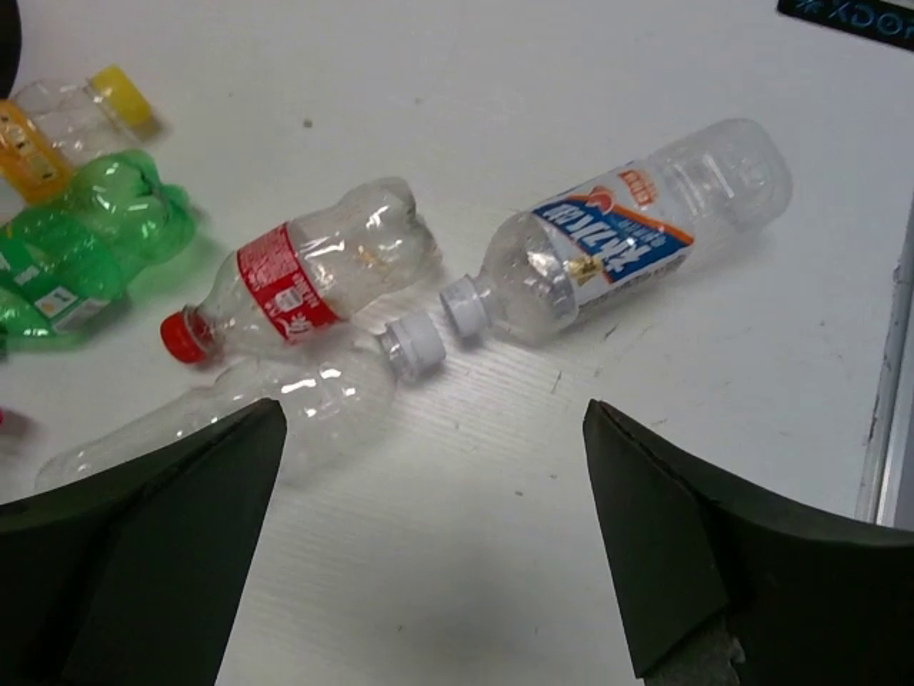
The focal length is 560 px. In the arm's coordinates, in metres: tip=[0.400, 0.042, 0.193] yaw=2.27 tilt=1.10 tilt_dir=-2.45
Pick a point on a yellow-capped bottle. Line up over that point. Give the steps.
Yellow-capped bottle: pixel (59, 125)
Where the gripper would land: (443, 444)
Gap right in the picture ≈ -0.226 m
Gap up in the picture ≈ 0.181 m
Picture right, in the arm's axes = (cos(yaw), sin(yaw)) = (cos(2.27), sin(2.27)) = (-0.644, 0.765)
Picture up, in the arm's axes = (-sin(yaw), cos(yaw)) = (-0.765, -0.644)
Move = gap right * picture right + gap up * picture up = -0.226 * (-0.644, 0.765) + 0.181 * (-0.765, -0.644) = (0.007, -0.289) m
Target = tip + move = (0.400, 0.042) + (0.007, -0.289) = (0.407, -0.247) m
Length of the move = sqrt(0.007^2 + (-0.289)^2) = 0.289 m
Lined up before the move (within 0.02 m)? 0.289 >= 0.02, so no
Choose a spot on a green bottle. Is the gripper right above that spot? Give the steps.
Green bottle: pixel (74, 249)
Where the gripper would land: (443, 444)
Gap right in the picture ≈ -0.192 m
Gap up in the picture ≈ 0.096 m
Picture right, in the arm's axes = (cos(yaw), sin(yaw)) = (cos(2.27), sin(2.27)) = (-0.644, 0.765)
Picture up, in the arm's axes = (-sin(yaw), cos(yaw)) = (-0.765, -0.644)
Move = gap right * picture right + gap up * picture up = -0.192 * (-0.644, 0.765) + 0.096 * (-0.765, -0.644) = (0.050, -0.209) m
Target = tip + move = (0.400, 0.042) + (0.050, -0.209) = (0.450, -0.167) m
Length of the move = sqrt(0.050^2 + (-0.209)^2) = 0.215 m
Lined up (within 0.02 m)? 0.215 >= 0.02, so no
